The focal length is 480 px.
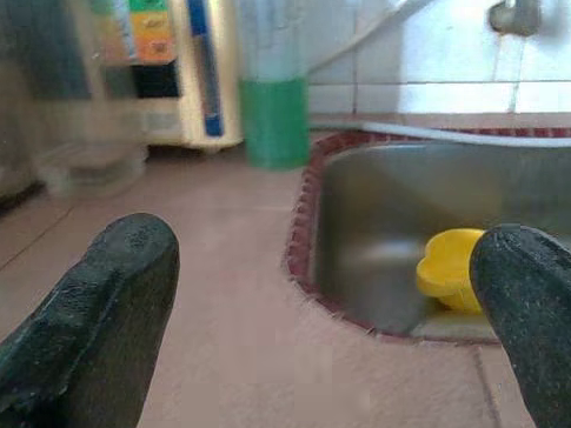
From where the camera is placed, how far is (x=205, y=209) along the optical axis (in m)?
0.360

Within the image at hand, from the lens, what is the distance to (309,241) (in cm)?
32.6

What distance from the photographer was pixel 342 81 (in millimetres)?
555

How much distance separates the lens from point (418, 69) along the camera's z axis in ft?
1.775

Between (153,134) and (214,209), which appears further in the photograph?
(153,134)

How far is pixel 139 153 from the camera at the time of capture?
412 millimetres

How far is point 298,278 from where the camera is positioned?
0.275 meters

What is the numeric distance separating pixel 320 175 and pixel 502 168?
0.677 ft

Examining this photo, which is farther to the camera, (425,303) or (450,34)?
(450,34)

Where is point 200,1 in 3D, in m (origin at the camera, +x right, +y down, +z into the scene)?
(-0.066, -0.166, 0.372)

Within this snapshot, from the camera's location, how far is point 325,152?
0.470 metres

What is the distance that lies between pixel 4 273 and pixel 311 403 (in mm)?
215

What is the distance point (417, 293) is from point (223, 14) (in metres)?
0.320

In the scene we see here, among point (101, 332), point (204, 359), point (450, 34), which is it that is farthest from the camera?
point (450, 34)

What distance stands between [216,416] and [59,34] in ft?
0.992

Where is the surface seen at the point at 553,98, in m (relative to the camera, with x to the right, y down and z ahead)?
(0.311, -0.134, 0.539)

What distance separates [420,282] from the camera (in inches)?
17.75

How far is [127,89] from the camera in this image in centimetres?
40.5

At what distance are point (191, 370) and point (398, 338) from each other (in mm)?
97

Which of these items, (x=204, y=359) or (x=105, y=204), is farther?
(x=105, y=204)

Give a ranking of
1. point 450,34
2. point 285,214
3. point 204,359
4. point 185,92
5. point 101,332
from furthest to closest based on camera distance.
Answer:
point 450,34
point 185,92
point 285,214
point 204,359
point 101,332

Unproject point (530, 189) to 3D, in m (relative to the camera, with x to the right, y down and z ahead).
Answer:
(0.262, -0.026, 0.500)

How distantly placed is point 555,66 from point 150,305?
22.76 inches
